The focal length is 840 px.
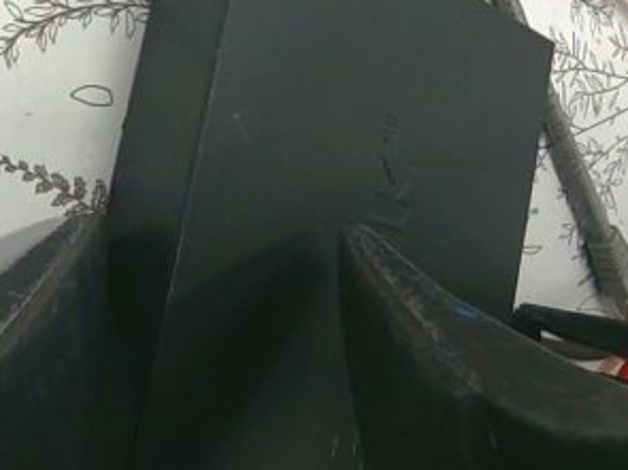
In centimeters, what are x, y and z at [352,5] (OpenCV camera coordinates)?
(0.7, -4.4, 15.8)

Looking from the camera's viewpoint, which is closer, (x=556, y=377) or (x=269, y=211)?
(x=556, y=377)

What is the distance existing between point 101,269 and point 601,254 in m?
0.187

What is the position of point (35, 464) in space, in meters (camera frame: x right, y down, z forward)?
(-0.032, 0.026, 0.097)

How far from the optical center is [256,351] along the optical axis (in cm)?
15.0

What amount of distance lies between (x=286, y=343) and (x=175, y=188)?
3.6 cm

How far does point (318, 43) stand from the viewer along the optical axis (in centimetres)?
15.2

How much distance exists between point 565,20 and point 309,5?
0.134 m

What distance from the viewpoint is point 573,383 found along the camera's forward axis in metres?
0.083

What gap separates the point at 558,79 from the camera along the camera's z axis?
0.842 feet

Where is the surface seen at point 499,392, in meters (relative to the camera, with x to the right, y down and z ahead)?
(0.016, 0.014, 0.079)

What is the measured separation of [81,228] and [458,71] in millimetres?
91

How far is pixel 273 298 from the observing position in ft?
0.497

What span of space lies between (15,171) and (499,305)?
115 millimetres

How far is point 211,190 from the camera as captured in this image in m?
0.139

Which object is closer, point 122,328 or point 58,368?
point 58,368

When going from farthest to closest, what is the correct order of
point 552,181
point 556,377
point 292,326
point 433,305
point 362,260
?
point 552,181
point 292,326
point 362,260
point 433,305
point 556,377

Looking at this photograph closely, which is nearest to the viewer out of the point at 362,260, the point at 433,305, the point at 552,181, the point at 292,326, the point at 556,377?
the point at 556,377

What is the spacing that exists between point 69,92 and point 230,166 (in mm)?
33

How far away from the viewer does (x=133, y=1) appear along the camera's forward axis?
15.2cm

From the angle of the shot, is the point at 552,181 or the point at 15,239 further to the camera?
the point at 552,181

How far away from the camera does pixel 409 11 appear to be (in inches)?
6.68

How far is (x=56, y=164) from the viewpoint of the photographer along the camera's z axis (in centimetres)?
14.5
